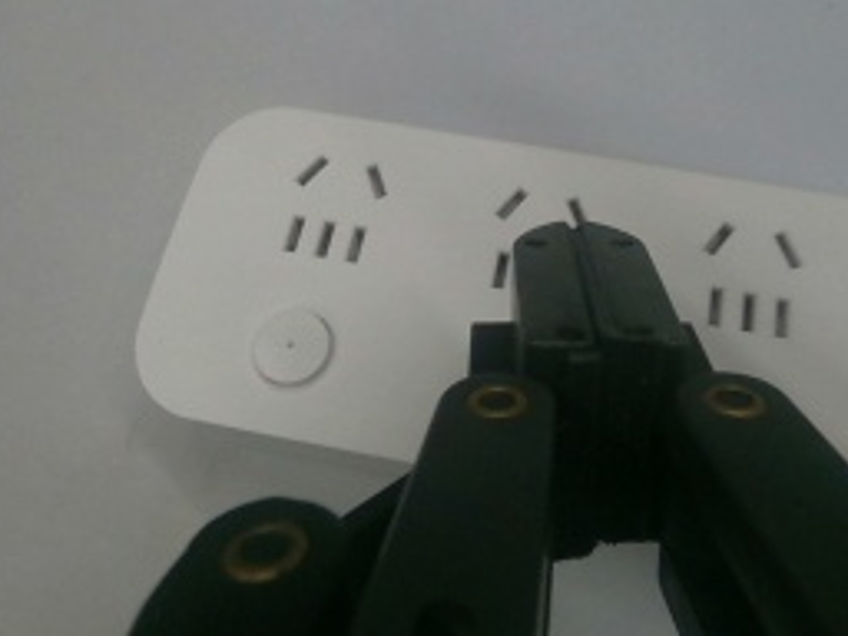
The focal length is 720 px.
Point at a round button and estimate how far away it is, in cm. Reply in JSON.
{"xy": [289, 339], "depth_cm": 13.4}
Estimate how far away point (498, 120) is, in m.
0.188
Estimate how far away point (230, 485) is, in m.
0.155
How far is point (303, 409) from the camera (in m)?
0.131
